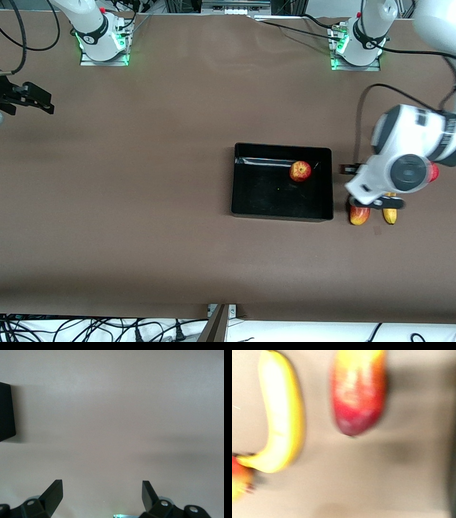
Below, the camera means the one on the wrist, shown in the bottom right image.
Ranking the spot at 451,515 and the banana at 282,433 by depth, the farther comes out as the banana at 282,433.
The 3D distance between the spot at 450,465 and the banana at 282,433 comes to 24.3 centimetres.
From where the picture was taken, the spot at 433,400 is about 27.6 centimetres away.
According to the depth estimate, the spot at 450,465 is 30.0 centimetres from the camera.
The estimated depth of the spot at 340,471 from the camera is 35.4 centimetres.
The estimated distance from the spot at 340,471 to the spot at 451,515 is 17.6 centimetres.
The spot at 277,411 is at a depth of 30.3 centimetres.
